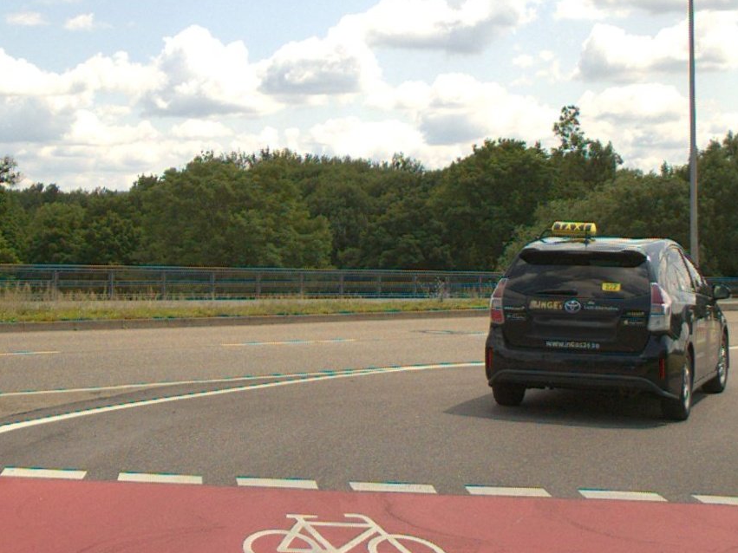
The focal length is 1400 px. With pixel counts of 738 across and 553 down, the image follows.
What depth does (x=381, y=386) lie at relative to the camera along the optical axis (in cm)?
1450

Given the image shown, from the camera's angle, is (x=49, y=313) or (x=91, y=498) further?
(x=49, y=313)

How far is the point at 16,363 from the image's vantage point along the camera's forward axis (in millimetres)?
15515

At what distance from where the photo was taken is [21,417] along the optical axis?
10.7 metres

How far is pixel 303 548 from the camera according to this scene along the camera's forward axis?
6.97 meters

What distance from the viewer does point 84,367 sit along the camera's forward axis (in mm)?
15285

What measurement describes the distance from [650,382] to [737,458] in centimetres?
143

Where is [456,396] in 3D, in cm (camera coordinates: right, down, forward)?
(85, 112, 1392)

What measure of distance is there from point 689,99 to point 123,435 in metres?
32.3

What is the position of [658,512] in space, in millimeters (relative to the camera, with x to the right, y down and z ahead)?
(1661, 1295, 8303)

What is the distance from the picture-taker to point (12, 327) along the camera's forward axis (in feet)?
68.8

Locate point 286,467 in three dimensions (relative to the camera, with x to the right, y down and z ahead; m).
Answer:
(-0.54, 1.19, 9.19)

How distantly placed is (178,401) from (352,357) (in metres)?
5.81

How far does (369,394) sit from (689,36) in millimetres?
28620

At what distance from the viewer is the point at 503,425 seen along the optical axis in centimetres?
1182

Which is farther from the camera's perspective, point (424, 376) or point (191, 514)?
point (424, 376)

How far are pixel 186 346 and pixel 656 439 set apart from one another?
9.15 m

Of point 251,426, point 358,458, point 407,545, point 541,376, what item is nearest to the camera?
point 407,545

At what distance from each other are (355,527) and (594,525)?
53.4 inches

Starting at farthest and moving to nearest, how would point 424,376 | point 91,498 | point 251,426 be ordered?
point 424,376, point 251,426, point 91,498

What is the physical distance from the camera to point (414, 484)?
29.1 feet

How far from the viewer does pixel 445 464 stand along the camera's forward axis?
961 centimetres

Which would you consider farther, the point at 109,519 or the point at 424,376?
the point at 424,376
